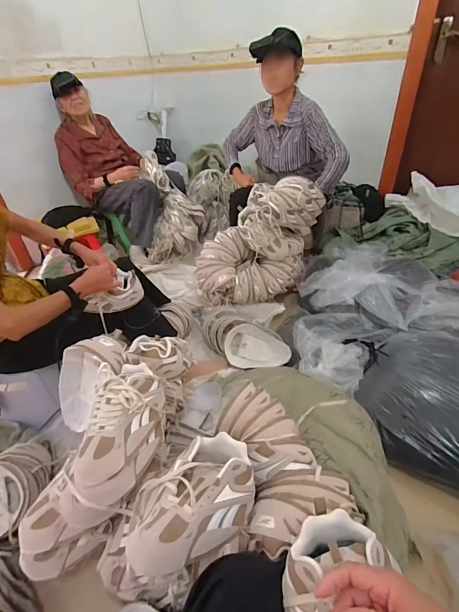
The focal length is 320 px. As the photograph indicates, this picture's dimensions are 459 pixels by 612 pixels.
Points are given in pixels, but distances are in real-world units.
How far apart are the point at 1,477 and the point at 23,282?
0.55 metres

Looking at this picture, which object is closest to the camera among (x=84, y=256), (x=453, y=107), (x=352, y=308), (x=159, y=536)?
(x=159, y=536)

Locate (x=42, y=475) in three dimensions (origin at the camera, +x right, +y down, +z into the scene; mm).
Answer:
(-486, 439, 835)

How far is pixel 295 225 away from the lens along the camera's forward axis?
1.26 m

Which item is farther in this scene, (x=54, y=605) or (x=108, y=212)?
(x=108, y=212)

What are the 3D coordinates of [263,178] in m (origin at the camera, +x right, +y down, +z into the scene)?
(0.163, -0.611, 1.544)

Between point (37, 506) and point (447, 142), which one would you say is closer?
point (37, 506)

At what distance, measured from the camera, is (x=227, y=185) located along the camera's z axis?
5.933ft

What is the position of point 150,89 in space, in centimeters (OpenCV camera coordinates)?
(-51.0, -139.4, 207.5)

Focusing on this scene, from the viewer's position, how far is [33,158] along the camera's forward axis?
5.631ft

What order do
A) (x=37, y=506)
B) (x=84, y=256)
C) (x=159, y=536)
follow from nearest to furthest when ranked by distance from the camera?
(x=159, y=536) < (x=37, y=506) < (x=84, y=256)

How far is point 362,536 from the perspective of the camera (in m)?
0.42

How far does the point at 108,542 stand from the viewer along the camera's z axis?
1.938 feet

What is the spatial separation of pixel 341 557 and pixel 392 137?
181.7 centimetres

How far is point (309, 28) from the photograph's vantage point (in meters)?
1.54

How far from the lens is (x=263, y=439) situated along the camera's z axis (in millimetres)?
625

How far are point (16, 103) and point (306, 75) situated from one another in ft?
4.76

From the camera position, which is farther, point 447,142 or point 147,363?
point 447,142

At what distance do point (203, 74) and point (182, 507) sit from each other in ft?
7.38

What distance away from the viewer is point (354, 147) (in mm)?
1752

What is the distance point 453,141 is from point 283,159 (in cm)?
108.5

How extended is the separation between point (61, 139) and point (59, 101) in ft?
0.61

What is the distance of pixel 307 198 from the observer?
120.5cm
